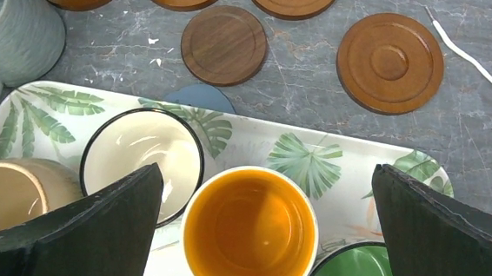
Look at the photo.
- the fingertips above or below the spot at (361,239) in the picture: above
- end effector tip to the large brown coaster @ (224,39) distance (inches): 10.7
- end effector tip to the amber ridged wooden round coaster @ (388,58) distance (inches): 11.3
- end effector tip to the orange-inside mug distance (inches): 8.2
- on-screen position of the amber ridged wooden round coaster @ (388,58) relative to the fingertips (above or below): above
